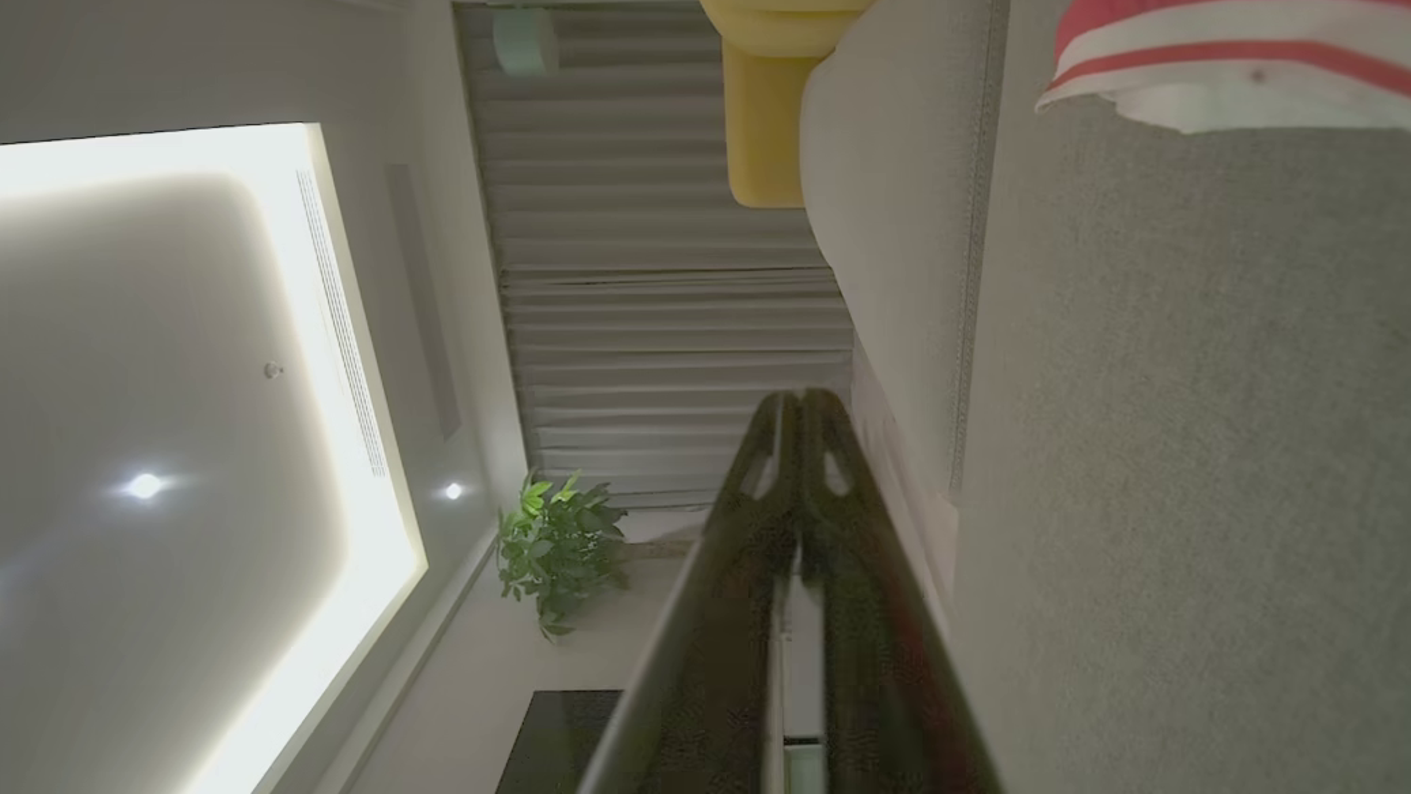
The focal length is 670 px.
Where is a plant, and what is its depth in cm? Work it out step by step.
Location: (558, 544)
Edge pixels: (504, 592), (608, 507)
Apparent size = sqrt((608 - 504)**2 + (592 - 507)**2) = 134 px
True size ~ 69.5 cm
Distance = focal length * true size / apparent size = 670 * 69.5 / 134 = 347.5 cm
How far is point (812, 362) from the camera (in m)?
4.075
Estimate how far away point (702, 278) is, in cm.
387.0
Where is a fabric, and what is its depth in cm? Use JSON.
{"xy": [897, 135], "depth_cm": 69.1}
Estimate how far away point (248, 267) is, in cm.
239.6
